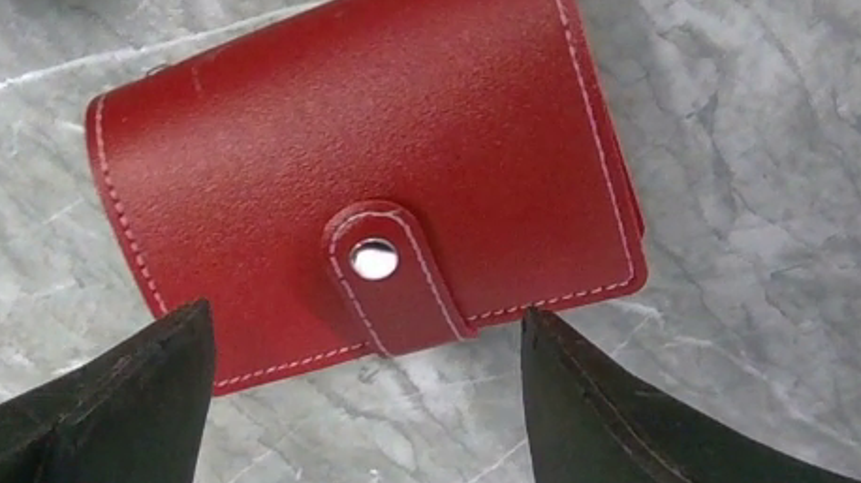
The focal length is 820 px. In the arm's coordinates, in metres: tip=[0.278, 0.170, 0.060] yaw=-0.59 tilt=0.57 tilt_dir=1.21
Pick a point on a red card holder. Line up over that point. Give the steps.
Red card holder: at (363, 226)
Going straight down, the gripper lands at: (380, 284)
Offset right in the picture ≈ -0.003 m
Offset up in the picture ≈ 0.012 m
Picture right, in the arm's axes = (cos(yaw), sin(yaw)) = (cos(-0.59), sin(-0.59)) = (0.831, -0.556)
Picture up, in the arm's axes = (-sin(yaw), cos(yaw)) = (0.556, 0.831)
Move = offset right × picture right + offset up × picture up = -0.003 × (0.831, -0.556) + 0.012 × (0.556, 0.831) = (0.004, 0.012) m
New position = tip + move = (0.278, 0.170) + (0.004, 0.012) = (0.282, 0.182) m
Distance to move = √(0.004² + 0.012²) = 0.013 m
Lined up to begin with (within 0.02 m)? 0.013 < 0.02, so yes
